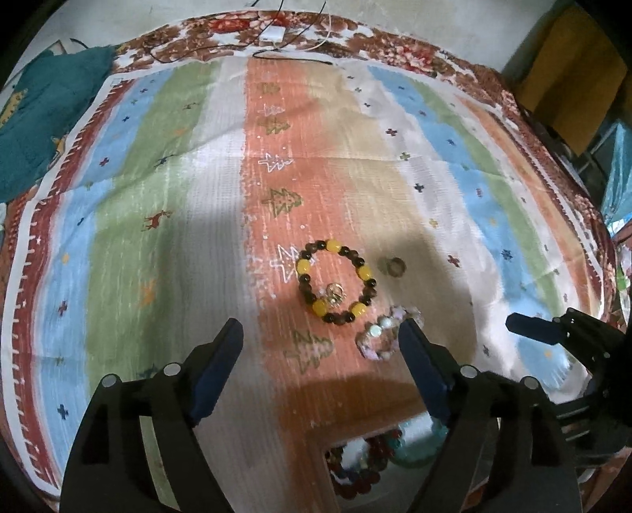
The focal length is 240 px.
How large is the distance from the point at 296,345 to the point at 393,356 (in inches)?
3.53

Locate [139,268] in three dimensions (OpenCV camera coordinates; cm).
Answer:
(-17.7, 0.7, 18.9)

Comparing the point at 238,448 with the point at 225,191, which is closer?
the point at 238,448

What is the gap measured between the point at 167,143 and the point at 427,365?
0.371 m

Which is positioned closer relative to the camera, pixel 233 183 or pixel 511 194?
pixel 233 183

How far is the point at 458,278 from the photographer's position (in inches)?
10.02

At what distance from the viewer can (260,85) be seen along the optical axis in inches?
13.74

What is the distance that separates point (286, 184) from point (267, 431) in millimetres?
246

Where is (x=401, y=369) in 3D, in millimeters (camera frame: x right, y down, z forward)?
(75, 101, 202)

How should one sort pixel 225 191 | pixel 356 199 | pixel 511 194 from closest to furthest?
1. pixel 225 191
2. pixel 356 199
3. pixel 511 194

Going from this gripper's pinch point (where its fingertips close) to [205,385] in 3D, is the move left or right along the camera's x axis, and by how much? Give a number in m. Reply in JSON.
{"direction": "left", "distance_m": 0.040}

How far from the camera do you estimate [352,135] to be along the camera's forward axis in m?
0.326

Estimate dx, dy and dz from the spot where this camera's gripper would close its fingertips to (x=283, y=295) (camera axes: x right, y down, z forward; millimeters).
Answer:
(-32, -4, 80)

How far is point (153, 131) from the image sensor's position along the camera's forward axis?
26.7 centimetres

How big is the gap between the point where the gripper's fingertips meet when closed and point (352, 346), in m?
0.087

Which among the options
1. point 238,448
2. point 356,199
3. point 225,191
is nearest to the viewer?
point 238,448

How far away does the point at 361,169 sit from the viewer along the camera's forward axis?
300 mm

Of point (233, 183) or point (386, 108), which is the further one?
point (386, 108)

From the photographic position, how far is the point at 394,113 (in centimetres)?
38.3

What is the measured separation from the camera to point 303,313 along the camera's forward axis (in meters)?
0.207

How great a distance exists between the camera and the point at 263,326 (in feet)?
0.637

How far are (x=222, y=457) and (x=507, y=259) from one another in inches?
16.90

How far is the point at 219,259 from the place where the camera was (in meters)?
0.211

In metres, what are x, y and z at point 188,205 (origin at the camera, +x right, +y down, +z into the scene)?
(-0.141, -0.059, 0.228)

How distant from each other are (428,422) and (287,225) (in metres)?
0.237

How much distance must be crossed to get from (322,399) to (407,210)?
0.234 meters

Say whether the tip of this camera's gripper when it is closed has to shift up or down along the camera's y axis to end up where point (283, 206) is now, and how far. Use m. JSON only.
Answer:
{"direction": "up", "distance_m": 0.092}
